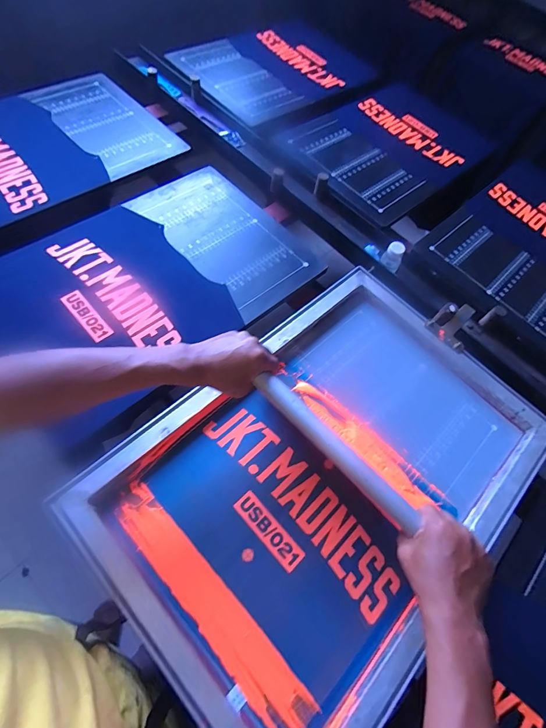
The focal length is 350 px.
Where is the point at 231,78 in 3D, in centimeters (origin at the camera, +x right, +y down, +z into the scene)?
(-11.8, -82.3, 101.3)

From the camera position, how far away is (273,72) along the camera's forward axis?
1.053 m

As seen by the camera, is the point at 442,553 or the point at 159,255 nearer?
the point at 442,553

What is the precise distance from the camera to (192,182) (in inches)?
31.65

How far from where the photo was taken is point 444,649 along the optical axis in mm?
309

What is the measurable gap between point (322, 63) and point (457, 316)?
3.224ft

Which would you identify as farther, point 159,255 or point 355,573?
point 159,255

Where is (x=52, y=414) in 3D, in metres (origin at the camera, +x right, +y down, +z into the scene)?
(-0.234, 0.053, 0.372)

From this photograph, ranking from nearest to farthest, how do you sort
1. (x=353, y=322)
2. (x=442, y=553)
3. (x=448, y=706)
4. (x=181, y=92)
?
(x=448, y=706)
(x=442, y=553)
(x=353, y=322)
(x=181, y=92)

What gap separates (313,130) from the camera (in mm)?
951

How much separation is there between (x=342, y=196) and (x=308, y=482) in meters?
0.638

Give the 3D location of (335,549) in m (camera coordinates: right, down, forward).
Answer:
(0.089, 0.264, 0.500)

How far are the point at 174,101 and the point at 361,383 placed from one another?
893 mm

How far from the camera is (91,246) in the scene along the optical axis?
26.82 inches

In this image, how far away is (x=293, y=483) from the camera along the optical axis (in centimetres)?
53.5

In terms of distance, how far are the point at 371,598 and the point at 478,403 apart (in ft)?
1.230

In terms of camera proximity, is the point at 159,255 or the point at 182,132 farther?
the point at 182,132

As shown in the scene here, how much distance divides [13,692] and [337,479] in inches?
16.25

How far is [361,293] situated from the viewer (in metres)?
0.705

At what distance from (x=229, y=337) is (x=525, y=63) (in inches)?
66.60

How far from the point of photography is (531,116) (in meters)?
1.281

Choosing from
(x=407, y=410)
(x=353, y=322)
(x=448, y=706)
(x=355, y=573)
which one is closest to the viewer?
(x=448, y=706)

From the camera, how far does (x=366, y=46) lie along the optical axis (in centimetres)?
140.9
